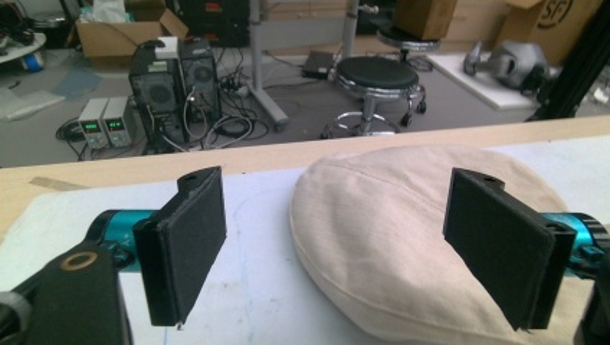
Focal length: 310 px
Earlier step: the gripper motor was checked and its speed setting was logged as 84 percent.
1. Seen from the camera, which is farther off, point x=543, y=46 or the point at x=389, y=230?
point x=543, y=46
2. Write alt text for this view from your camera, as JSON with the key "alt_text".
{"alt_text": "Two black gripper fingers open in front of a beige cloth item on a white-topped table, with a stool, boxes and electronics behind."}
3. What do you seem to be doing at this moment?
I seem to be reaching with an open gripper towards a beige fabric item, perhaps to pick it up.
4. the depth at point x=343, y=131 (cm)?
around 151 cm
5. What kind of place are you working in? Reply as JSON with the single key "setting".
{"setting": "a cluttered lab or workshop"}
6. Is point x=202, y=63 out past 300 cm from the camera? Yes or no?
no
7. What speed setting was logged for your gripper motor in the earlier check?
The gripper motor's speed setting was logged as 84 percent.
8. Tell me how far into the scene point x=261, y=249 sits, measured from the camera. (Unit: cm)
around 25 cm
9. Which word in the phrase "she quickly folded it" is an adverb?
The adverb is "quickly", because it describes how the folding was done.
